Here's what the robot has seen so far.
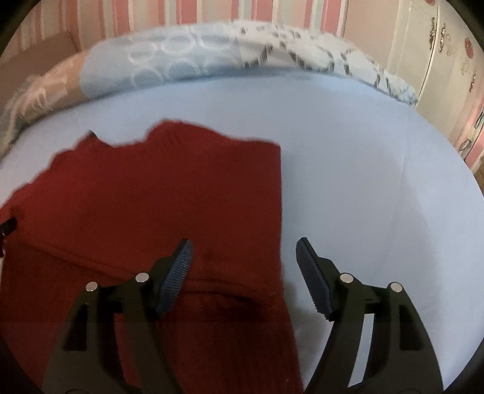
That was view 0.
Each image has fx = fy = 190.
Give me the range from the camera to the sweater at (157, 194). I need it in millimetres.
161
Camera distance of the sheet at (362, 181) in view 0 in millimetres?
201
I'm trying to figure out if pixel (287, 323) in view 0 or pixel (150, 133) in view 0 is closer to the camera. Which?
pixel (287, 323) in view 0
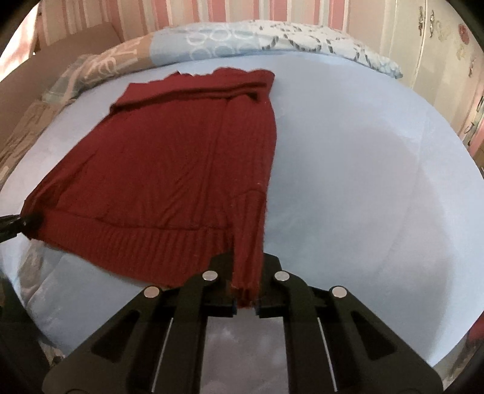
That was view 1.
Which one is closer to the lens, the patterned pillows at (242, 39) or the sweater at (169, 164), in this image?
sweater
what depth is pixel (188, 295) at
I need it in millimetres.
64
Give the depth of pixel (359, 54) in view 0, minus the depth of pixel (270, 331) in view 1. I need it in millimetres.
350
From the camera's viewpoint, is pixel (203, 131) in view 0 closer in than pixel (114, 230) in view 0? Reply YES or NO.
NO.
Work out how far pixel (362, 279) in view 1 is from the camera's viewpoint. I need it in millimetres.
138
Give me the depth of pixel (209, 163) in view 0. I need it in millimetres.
185
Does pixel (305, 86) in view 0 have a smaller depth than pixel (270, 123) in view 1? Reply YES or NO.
NO.
